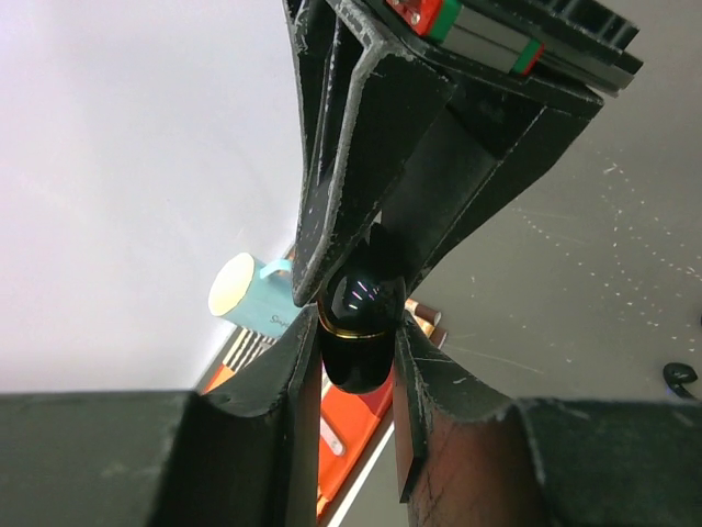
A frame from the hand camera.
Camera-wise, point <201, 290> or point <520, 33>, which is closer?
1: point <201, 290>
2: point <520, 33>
2

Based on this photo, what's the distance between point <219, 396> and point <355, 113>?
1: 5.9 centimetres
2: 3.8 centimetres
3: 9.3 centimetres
1

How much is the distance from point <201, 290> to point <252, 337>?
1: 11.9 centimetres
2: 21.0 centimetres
1

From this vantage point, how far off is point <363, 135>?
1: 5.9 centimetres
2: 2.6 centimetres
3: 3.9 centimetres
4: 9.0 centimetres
4

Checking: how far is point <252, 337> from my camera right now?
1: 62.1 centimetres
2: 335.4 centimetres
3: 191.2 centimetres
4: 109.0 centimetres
1

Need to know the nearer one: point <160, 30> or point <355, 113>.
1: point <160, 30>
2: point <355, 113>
2

